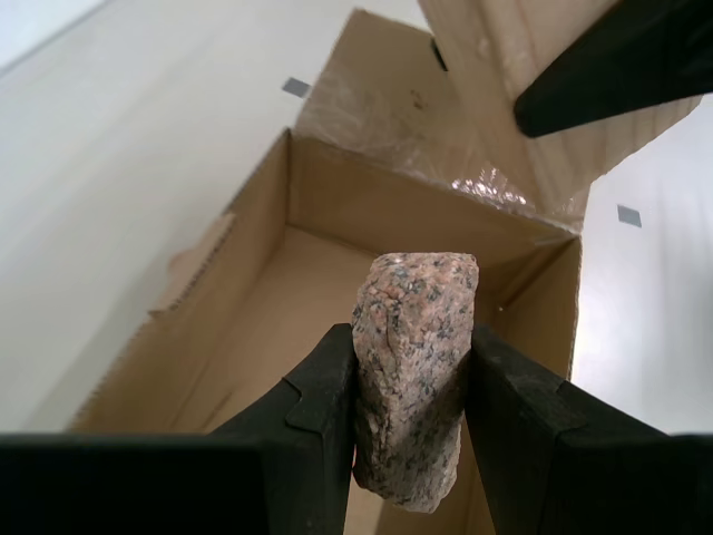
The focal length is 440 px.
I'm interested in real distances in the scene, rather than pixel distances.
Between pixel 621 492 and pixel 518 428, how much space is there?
2.4 centimetres

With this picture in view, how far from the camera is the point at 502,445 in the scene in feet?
0.248

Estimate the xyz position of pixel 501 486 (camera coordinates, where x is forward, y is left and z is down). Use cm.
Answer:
(7.6, -2.4, 3.8)

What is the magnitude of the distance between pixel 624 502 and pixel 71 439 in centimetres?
5.3

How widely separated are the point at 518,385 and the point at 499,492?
22 mm

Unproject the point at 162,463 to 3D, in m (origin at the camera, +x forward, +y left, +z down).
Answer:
(0.035, 0.016, 0.016)

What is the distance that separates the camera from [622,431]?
57 mm

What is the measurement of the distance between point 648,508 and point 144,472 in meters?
0.046

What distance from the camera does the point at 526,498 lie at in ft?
0.220

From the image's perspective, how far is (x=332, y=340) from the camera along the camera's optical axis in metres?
0.094

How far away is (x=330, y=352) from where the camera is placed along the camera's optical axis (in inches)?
3.41

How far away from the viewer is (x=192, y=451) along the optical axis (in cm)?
3.4

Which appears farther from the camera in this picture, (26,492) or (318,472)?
(318,472)

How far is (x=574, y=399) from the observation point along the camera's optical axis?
0.218 feet

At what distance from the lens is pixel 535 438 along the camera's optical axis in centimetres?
6.4

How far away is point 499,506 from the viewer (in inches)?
3.07

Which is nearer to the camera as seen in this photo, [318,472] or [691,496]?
[691,496]

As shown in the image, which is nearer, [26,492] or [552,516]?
[26,492]

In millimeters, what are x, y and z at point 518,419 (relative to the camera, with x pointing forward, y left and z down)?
(69, -24, 24)
